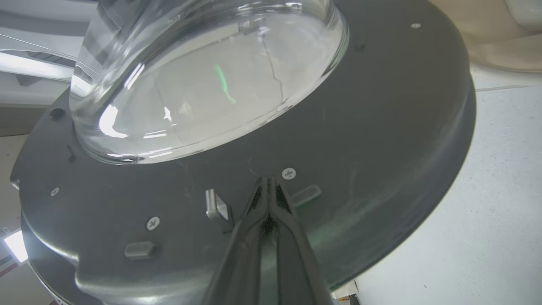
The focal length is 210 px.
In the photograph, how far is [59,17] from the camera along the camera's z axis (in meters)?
0.28

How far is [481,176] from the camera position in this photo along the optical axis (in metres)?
0.44

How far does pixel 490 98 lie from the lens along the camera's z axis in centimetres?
37.9

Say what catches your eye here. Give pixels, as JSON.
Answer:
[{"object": "metal latch", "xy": [216, 205]}]
